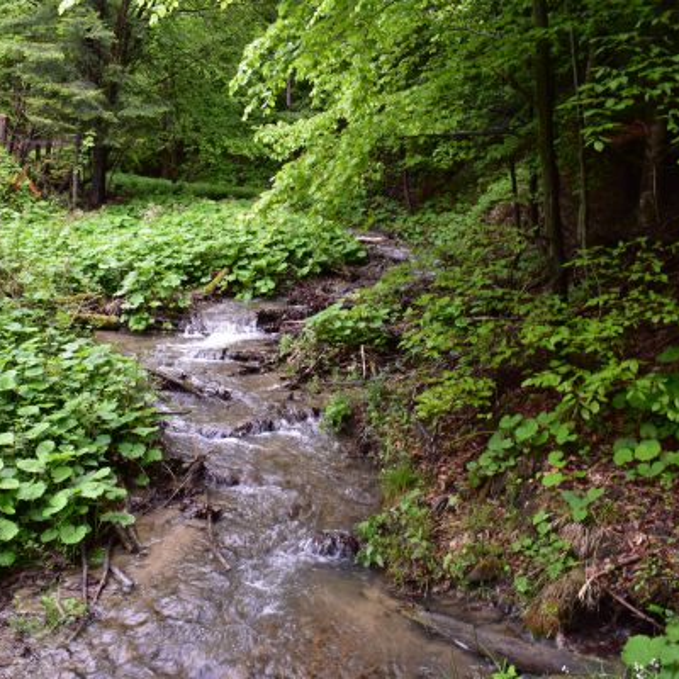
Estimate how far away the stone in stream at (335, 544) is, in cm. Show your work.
Opposite edges: (310, 542), (360, 546)
Physical size ~ 37.5 cm
Apparent size = sqrt((360 - 310)**2 + (546 - 542)**2) = 50 px
Focal length ~ 630 px
Distance = focal length * physical size / apparent size = 630 * 37.5 / 50 = 472.5 cm
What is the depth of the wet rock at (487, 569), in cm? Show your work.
Opposite edges: (467, 575), (503, 566)
Physical size ~ 24.5 cm
Apparent size = sqrt((503 - 467)**2 + (575 - 566)**2) = 37 px
Distance = focal length * physical size / apparent size = 630 * 24.5 / 37 = 417.2 cm
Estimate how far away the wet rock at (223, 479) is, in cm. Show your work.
Opposite edges: (205, 476), (240, 479)
Physical size ~ 30.6 cm
Apparent size = sqrt((240 - 205)**2 + (479 - 476)**2) = 35 px
Distance = focal length * physical size / apparent size = 630 * 30.6 / 35 = 550.8 cm
